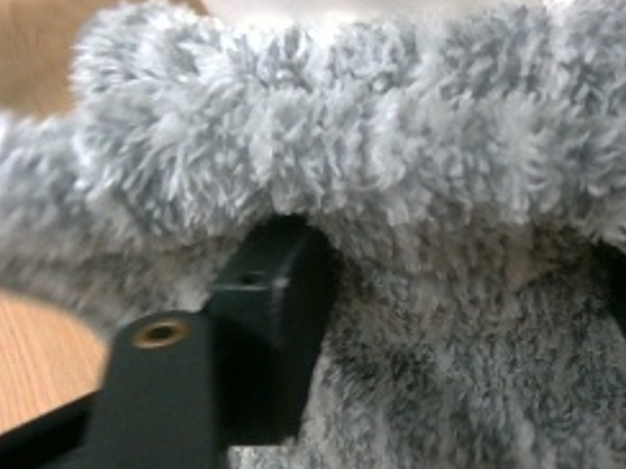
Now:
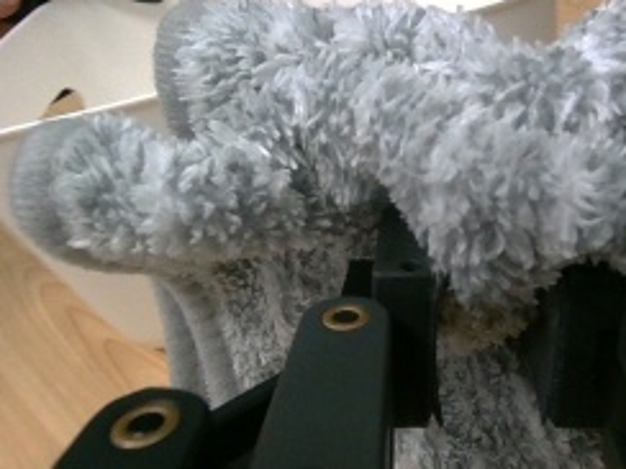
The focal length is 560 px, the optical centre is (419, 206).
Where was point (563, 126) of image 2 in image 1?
moved
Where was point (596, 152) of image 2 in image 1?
moved
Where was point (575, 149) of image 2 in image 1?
moved
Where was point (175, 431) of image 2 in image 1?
on the gripper
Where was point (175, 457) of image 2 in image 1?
on the gripper
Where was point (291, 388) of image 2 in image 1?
on the gripper
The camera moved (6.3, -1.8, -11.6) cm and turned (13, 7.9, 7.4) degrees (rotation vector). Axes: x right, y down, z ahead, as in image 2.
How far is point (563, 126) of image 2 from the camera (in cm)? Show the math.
Match in image 1: it moved, so can't triangulate
Depth ≈ 7.3 cm
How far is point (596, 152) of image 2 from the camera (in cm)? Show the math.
Match in image 1: it moved, so can't triangulate
Depth ≈ 6.9 cm
